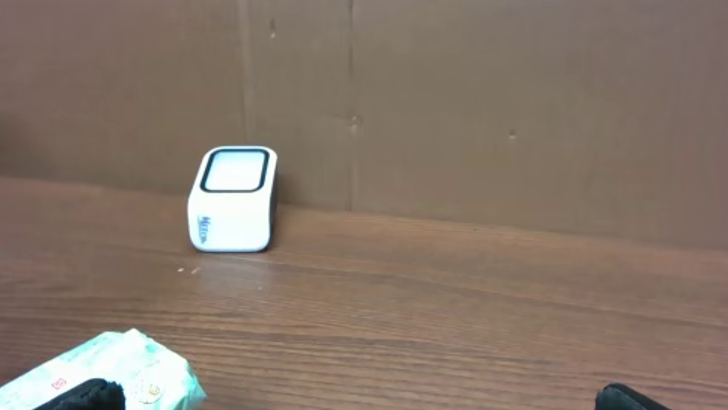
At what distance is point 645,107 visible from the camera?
52.7 centimetres

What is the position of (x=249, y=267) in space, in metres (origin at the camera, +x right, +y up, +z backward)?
(-0.122, -0.067, -0.516)

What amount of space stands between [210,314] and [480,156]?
0.355m

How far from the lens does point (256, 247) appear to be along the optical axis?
1.778ft

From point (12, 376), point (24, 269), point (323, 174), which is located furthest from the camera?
point (323, 174)

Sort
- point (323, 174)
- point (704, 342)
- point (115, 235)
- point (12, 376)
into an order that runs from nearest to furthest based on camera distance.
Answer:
1. point (12, 376)
2. point (704, 342)
3. point (115, 235)
4. point (323, 174)

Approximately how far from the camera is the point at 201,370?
37.0 cm

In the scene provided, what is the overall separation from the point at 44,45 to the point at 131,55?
0.480 feet

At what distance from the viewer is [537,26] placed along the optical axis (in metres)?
0.525

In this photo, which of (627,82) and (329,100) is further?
(329,100)

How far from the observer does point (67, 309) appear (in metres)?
0.441

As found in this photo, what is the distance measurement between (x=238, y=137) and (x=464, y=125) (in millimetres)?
300

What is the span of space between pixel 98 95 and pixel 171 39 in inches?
6.11

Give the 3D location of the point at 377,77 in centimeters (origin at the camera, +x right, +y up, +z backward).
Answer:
(1.6, 15.0, -58.8)

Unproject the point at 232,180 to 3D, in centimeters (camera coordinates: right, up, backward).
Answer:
(-14.8, 2.8, -55.3)

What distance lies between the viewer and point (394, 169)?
626 millimetres

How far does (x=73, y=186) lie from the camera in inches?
29.11

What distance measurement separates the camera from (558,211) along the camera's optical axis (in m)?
0.593

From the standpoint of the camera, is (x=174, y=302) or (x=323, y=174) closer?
(x=174, y=302)

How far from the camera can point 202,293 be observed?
1.545ft

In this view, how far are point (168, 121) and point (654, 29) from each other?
0.600 metres

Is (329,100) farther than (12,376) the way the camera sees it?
Yes

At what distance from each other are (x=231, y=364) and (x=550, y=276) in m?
0.330
